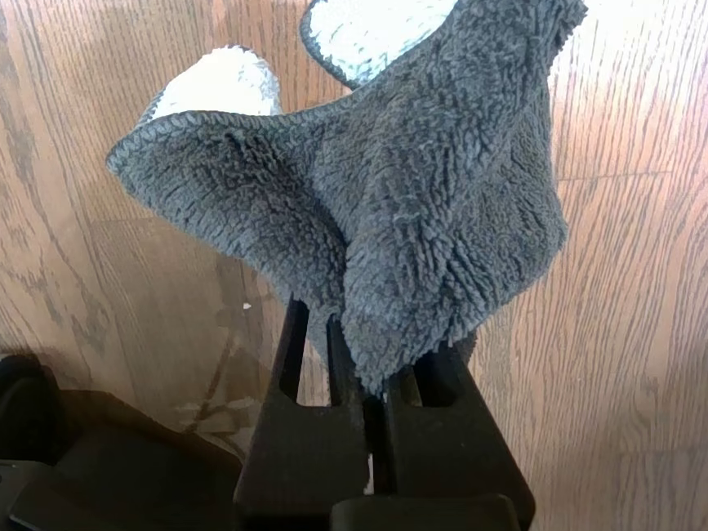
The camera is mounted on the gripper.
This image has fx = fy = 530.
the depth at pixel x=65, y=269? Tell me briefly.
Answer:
Looks like 0.473 m.
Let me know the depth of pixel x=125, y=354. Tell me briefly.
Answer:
Somewhere near 0.513 m.
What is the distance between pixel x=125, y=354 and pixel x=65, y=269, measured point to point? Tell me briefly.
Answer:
Just about 0.103 m.
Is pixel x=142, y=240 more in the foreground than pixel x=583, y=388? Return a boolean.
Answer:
True
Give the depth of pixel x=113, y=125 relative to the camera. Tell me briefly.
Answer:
Looks like 0.422 m.
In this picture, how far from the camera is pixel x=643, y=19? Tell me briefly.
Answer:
0.421 m.
